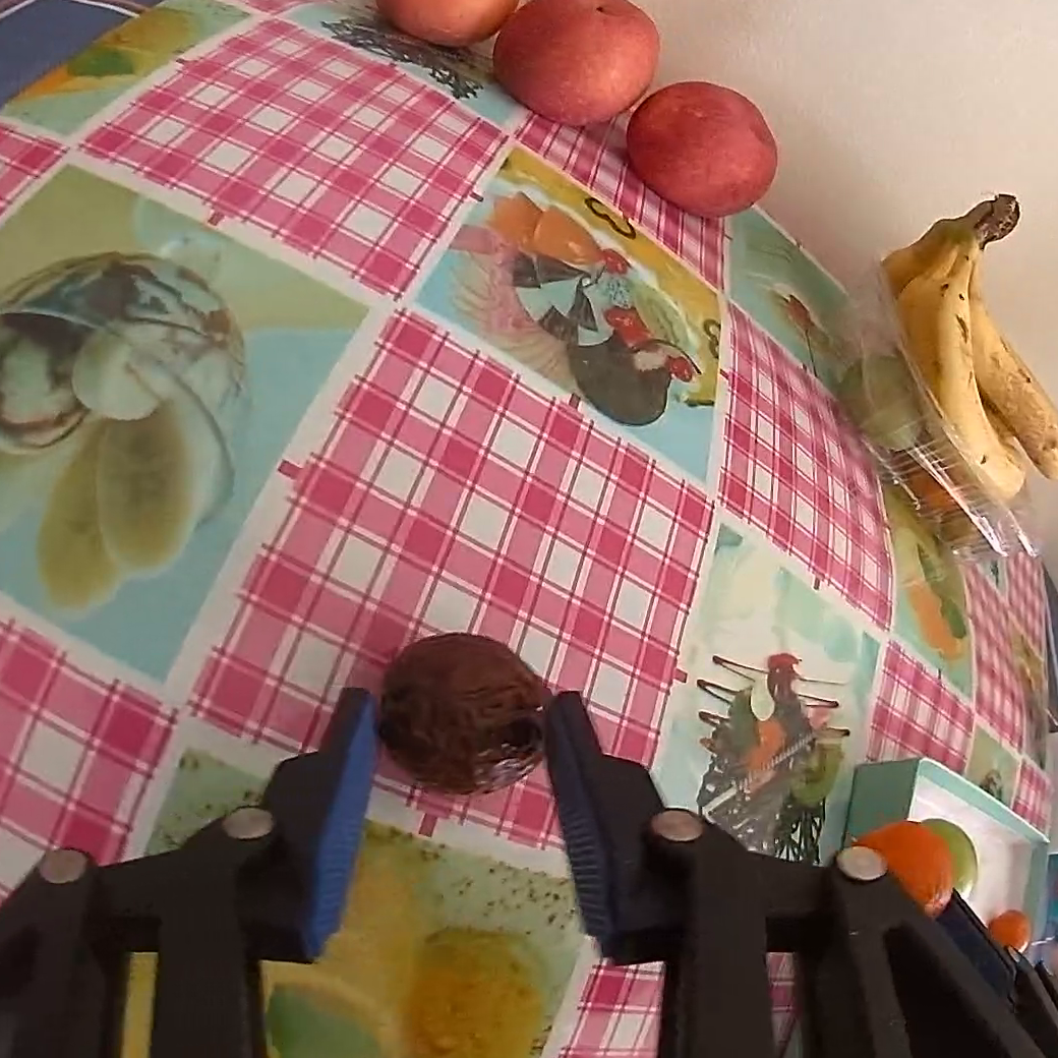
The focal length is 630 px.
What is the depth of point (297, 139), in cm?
17.6
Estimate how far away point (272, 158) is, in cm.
17.0
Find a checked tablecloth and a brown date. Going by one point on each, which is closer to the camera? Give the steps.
Checked tablecloth: at (283, 131), depth: about 17.4 cm
Brown date: at (463, 726), depth: about 12.0 cm
Comparison: 12.0 < 17.4
Answer: brown date
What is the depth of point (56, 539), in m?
0.119
